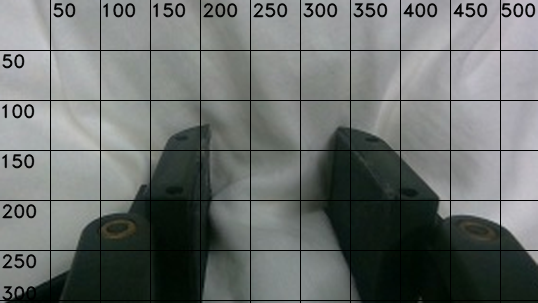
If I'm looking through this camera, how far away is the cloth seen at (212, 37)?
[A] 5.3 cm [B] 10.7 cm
B

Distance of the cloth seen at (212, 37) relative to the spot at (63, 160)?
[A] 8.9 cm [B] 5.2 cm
B

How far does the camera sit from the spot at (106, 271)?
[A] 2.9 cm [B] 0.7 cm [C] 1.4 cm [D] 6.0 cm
D

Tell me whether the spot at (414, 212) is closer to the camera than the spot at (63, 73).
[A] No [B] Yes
B

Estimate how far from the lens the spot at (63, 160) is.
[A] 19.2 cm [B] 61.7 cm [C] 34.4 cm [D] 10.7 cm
D

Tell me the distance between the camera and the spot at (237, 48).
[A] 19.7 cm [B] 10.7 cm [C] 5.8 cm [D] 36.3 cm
B

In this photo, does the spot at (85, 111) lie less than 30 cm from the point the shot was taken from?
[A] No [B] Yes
B

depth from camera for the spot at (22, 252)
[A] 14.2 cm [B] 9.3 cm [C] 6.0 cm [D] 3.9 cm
B

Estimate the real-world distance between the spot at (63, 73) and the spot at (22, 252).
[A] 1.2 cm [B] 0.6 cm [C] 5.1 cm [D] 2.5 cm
C

